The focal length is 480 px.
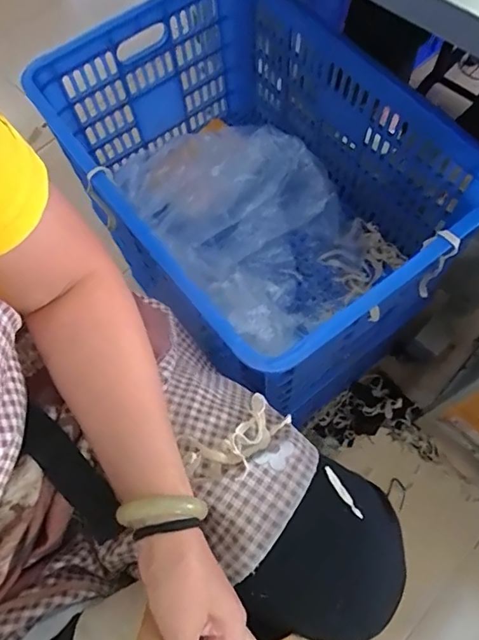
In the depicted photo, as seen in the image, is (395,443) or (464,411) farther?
(395,443)

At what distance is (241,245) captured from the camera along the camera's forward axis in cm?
92.4

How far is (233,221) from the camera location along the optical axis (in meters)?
0.92

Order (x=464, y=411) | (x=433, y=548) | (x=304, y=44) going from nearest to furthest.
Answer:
(x=304, y=44) → (x=464, y=411) → (x=433, y=548)

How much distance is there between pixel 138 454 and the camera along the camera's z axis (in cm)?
34.6

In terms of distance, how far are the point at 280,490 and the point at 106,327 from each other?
0.18 m

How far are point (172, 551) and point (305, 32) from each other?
29.34 inches

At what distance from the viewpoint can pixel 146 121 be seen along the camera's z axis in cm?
89.7

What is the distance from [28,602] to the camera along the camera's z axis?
36.0cm

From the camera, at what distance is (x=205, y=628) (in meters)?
0.32

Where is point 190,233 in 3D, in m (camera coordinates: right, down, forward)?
(-0.089, -0.156, 0.865)

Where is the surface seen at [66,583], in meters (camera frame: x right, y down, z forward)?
(-0.136, 0.207, 0.375)

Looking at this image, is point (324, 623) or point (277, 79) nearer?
point (324, 623)

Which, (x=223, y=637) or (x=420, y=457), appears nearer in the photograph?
(x=223, y=637)

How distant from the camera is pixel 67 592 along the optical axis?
1.215ft

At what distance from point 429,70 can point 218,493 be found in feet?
4.28

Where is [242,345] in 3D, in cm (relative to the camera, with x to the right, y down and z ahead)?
(0.3, 2.8, 52.6)

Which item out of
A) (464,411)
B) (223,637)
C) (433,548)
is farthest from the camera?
(433,548)

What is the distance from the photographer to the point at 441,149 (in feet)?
2.11

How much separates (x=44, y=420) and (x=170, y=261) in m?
0.24

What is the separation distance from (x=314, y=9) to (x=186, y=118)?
0.34 meters

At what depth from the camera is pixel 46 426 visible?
14.90 inches

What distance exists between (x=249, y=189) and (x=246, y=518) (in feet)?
2.25
